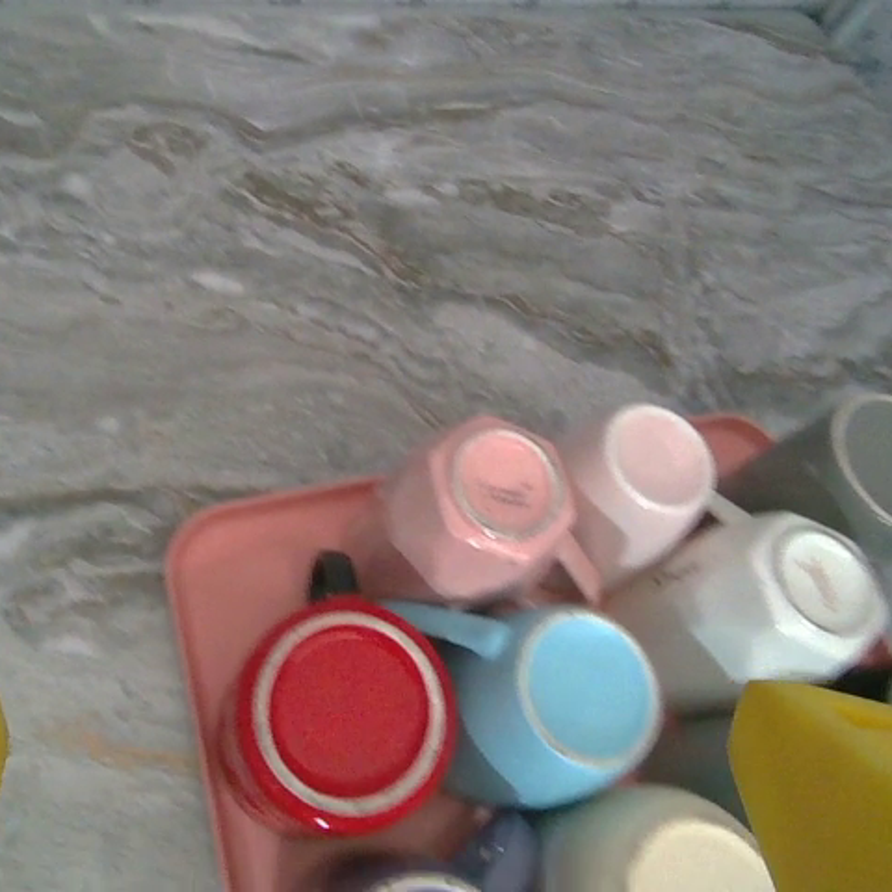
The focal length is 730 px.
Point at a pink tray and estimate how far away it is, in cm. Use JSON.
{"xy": [238, 558], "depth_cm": 36.5}
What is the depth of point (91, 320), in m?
0.413
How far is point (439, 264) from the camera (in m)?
0.484
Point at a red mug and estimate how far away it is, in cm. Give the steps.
Location: (337, 729)
Edge pixels: (241, 674), (443, 776)
Size in pixels = sqrt((443 - 241)^2 + (776 - 674)^2) = 226 px
Real size ≈ 8.1 cm
Distance from the camera = focal length * real size / size in pixels = 730 * 8.1 / 226 = 26.2 cm
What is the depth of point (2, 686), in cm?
32.1
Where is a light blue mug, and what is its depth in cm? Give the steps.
Location: (556, 686)
Edge pixels: (518, 806), (524, 611)
Size in pixels = sqrt((524 - 518)^2 + (806 - 611)^2) = 195 px
Real size ≈ 7.7 cm
Distance from the camera = focal length * real size / size in pixels = 730 * 7.7 / 195 = 28.8 cm
